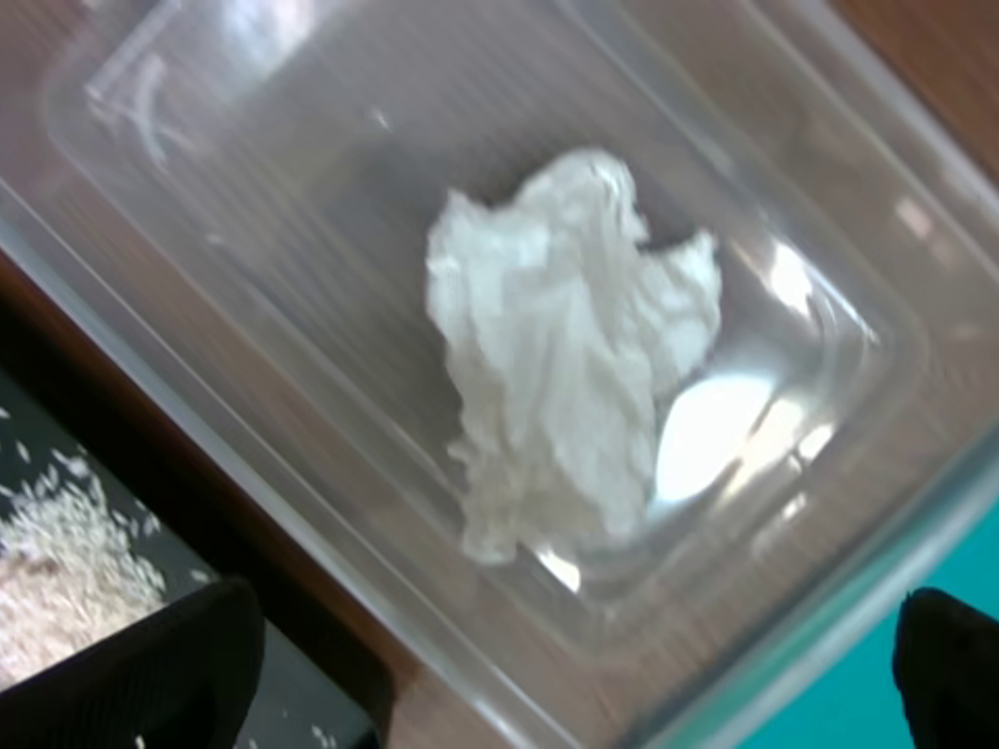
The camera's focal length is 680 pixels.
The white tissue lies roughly 14 cm from the fingertips.
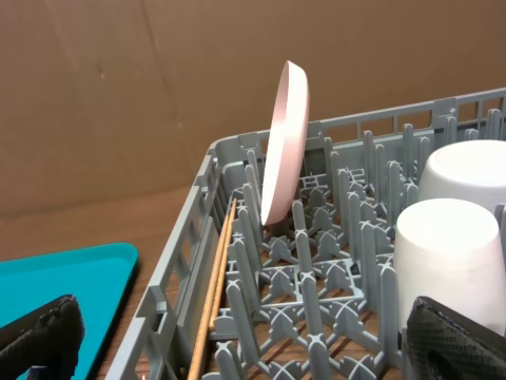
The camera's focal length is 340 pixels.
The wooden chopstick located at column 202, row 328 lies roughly 22 cm from the fingertips.
